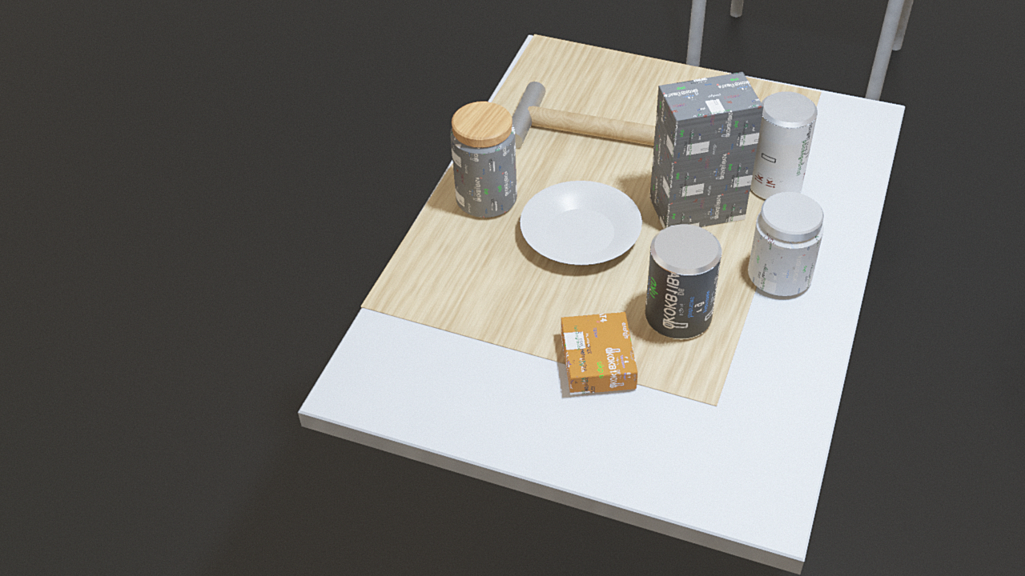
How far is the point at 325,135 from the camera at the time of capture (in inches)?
99.21

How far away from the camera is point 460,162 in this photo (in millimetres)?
1339

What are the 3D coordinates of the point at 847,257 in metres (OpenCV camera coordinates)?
(0.389, -0.036, 1.336)

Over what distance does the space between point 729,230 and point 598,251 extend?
0.16 meters

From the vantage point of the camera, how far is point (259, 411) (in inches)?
79.05

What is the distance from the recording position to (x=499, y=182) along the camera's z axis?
1353 mm

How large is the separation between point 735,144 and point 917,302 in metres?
1.00

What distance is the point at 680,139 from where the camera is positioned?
49.80 inches

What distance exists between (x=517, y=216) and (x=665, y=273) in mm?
268

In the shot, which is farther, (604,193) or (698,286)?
(604,193)

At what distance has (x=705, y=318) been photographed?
124.1 centimetres

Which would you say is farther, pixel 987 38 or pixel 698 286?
pixel 987 38

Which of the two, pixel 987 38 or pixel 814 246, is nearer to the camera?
pixel 814 246

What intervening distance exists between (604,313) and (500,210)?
0.20m

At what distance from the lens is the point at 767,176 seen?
1.37 m

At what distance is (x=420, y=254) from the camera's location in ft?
4.45

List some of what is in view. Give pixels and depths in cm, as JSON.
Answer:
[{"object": "can", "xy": [783, 144], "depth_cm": 133.2}]

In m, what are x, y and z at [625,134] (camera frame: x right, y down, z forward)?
(0.145, -0.196, 1.470)
